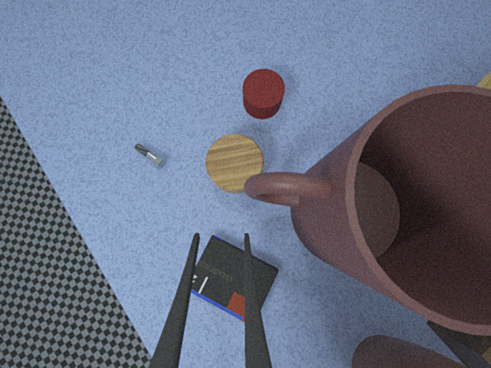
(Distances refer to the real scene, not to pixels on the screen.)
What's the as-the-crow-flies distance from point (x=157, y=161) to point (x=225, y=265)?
roughly 9.4 cm

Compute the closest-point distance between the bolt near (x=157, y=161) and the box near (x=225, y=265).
roughly 6.7 cm

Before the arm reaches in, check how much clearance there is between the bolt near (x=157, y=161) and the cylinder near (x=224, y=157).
roughly 3.5 cm

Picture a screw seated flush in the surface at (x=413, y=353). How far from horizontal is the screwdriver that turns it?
roughly 9°

